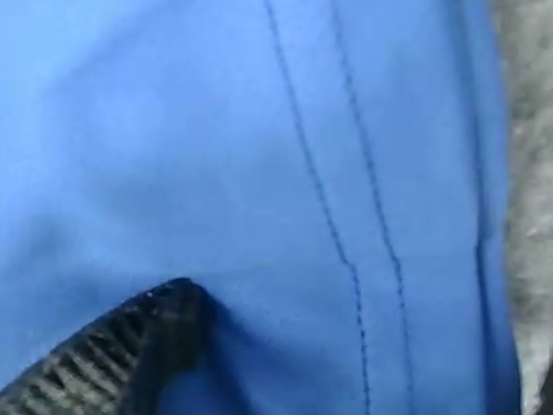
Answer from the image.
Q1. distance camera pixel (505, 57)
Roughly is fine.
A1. I'd estimate 0.10 m.

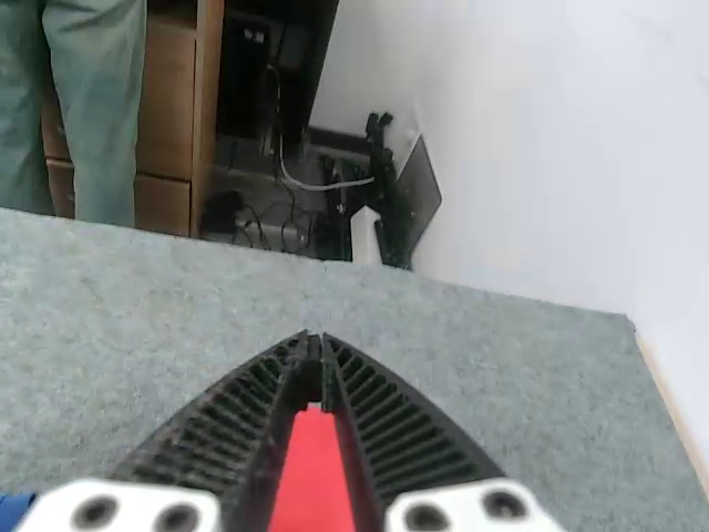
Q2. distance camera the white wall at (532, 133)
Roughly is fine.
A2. I'd estimate 0.83 m.

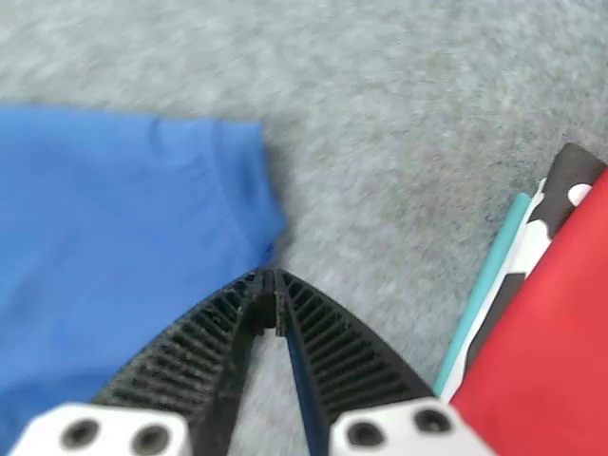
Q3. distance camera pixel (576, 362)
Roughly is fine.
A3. I'd estimate 0.14 m.

